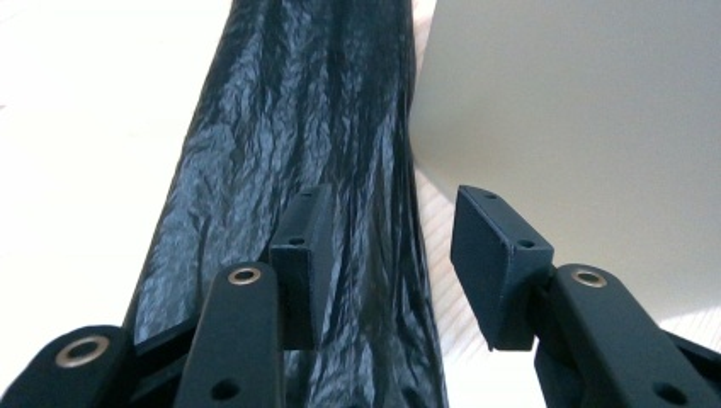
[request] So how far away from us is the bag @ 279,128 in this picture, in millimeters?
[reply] 192 millimeters
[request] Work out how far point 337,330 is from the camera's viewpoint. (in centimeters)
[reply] 14.4 centimeters
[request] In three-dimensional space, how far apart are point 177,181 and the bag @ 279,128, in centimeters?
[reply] 5.6 centimeters
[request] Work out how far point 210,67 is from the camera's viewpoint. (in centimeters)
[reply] 19.9 centimeters
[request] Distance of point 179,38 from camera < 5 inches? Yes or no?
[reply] no
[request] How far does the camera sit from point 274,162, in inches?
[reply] 7.1 inches
